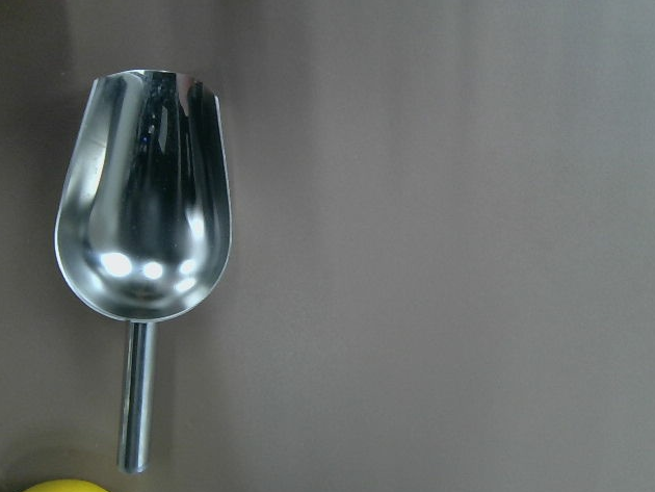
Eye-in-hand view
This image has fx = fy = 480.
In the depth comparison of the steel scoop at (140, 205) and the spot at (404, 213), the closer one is the steel scoop at (140, 205).
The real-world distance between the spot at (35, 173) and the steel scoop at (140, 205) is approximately 3.1 inches.
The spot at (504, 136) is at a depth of 12.7 inches.
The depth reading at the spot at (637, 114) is 12.8 inches.
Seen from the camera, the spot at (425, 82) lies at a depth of 12.2 inches.
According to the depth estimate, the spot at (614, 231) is 13.5 inches from the camera.
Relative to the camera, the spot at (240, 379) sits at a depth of 13.6 inches.
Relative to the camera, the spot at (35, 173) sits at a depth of 11.8 inches.
